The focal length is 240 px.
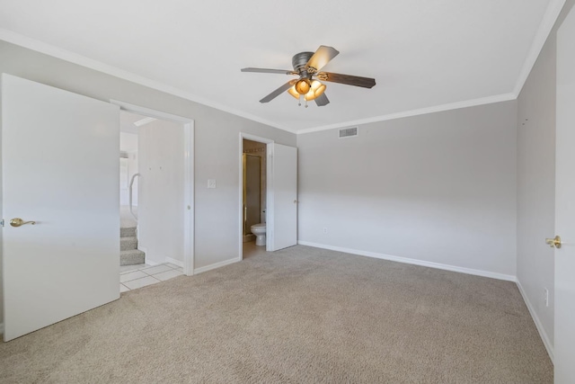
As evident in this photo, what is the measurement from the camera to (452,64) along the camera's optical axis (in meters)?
2.32

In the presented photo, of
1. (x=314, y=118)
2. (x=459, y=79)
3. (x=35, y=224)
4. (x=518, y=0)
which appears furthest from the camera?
(x=314, y=118)

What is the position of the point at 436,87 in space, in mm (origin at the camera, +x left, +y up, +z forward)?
(-1782, 1249, 2877)

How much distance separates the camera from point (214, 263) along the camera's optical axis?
11.4 feet

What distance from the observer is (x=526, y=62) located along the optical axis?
2266mm

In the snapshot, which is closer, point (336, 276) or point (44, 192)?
point (44, 192)

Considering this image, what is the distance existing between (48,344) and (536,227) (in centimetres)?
409

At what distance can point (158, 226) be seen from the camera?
3.93 meters

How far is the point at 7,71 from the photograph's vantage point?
6.33 ft

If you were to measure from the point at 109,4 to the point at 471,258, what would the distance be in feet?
15.3

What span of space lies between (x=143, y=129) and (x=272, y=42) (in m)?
3.38

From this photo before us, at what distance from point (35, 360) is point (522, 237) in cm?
455

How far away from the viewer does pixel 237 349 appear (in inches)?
68.9

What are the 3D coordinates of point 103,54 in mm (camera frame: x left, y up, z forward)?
(1712, 1281, 2236)

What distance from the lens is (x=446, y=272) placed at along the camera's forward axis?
3.39 metres

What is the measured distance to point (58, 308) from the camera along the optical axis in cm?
208

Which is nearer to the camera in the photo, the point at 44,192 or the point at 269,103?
the point at 44,192

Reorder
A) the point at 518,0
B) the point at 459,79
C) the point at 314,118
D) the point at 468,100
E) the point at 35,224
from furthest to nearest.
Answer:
1. the point at 314,118
2. the point at 468,100
3. the point at 459,79
4. the point at 35,224
5. the point at 518,0

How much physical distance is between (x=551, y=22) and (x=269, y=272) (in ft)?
11.7

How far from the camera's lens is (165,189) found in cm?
382

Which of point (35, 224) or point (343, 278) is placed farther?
point (343, 278)

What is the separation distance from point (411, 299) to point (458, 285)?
84 cm

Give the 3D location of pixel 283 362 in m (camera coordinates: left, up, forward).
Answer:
(0.03, -1.15, 1.62)
